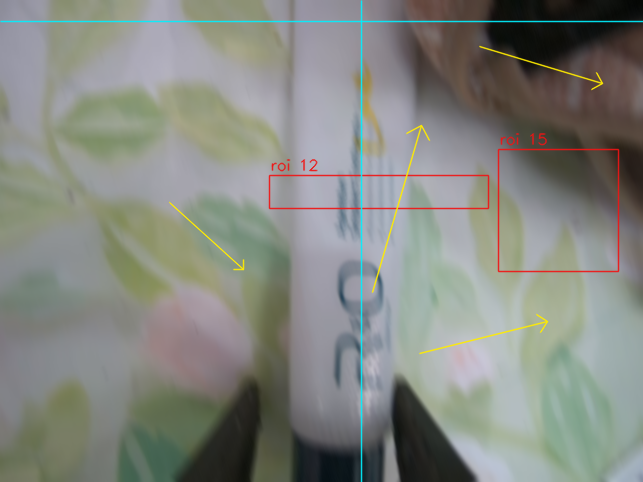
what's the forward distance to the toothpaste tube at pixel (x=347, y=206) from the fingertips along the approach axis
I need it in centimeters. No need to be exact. I'd say 2 centimeters.
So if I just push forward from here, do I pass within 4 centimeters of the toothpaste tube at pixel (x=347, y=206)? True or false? False.
